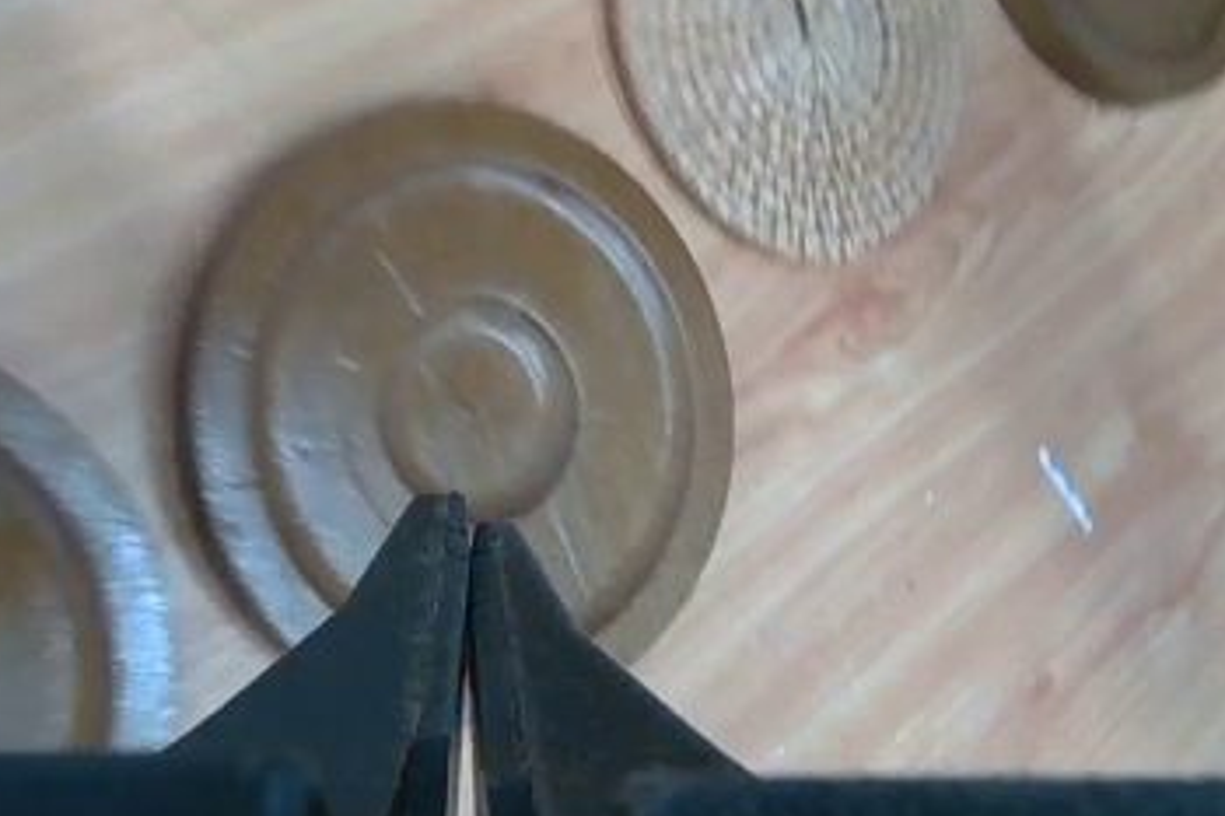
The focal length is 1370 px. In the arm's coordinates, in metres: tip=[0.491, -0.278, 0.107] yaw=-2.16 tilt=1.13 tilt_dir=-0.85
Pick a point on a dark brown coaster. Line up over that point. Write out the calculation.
Dark brown coaster: pixel (456, 376)
Spot straight below the gripper: (224, 554)
Error right in the image ≈ 0.040 m
Error up in the image ≈ 0.032 m
Image right, in the arm's axes = (cos(yaw), sin(yaw)) = (cos(-2.16), sin(-2.16)) = (-0.556, -0.831)
Image up, in the arm's axes = (-sin(yaw), cos(yaw)) = (0.831, -0.556)
Move = error right * image right + error up * image up = 0.040 * (-0.556, -0.831) + 0.032 * (0.831, -0.556) = (0.004, -0.051) m
Target = tip + move = (0.491, -0.278) + (0.004, -0.051) = (0.495, -0.329) m
Length of the move = sqrt(0.004^2 + (-0.051)^2) = 0.051 m
Lined up before the move (within 0.02 m)? 0.051 >= 0.02, so no
